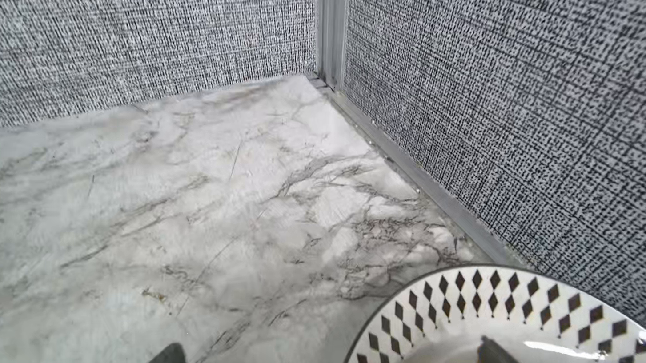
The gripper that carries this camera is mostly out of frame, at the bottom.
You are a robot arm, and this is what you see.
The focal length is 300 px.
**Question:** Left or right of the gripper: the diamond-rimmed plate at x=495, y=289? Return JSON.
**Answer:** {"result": "right"}

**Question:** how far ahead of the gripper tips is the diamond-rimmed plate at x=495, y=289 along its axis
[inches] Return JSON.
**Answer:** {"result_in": 3.4}

